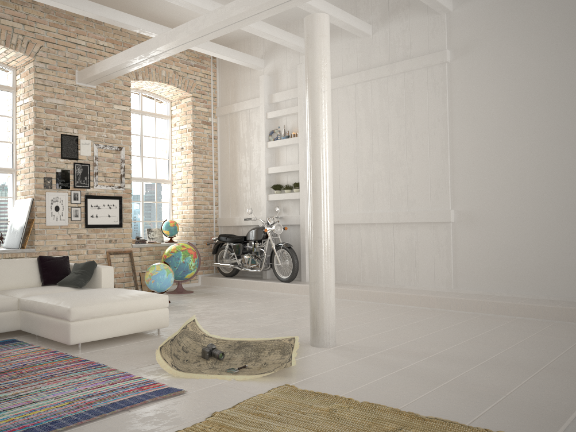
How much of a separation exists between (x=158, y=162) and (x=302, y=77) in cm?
330

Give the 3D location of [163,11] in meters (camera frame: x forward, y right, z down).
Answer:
(8.41, -2.08, -3.45)

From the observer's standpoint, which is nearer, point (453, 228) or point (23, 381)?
point (23, 381)

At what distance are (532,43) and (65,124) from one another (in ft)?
21.8

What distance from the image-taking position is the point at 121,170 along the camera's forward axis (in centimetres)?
847

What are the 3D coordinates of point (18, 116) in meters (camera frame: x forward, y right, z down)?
(7.64, -4.25, -1.57)

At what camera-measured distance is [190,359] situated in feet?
13.8

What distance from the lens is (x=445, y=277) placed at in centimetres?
755

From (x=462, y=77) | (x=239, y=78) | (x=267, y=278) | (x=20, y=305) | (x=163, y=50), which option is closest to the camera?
(x=20, y=305)

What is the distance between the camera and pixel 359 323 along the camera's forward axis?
19.7 ft

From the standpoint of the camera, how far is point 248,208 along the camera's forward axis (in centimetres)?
889

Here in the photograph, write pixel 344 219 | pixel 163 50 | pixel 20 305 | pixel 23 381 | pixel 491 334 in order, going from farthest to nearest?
1. pixel 344 219
2. pixel 163 50
3. pixel 491 334
4. pixel 20 305
5. pixel 23 381

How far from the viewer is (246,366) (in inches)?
159

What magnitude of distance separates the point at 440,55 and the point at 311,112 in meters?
3.54

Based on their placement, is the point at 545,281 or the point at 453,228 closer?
the point at 545,281

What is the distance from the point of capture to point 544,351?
15.7 feet

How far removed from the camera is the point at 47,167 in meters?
7.45

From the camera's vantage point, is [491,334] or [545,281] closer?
[491,334]

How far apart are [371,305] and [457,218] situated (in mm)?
1697

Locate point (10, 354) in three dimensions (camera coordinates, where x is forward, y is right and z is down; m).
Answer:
(4.31, -2.47, 1.25)

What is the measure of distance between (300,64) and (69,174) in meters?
4.30

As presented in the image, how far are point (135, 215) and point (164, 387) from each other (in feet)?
21.2

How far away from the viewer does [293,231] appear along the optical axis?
9.20m
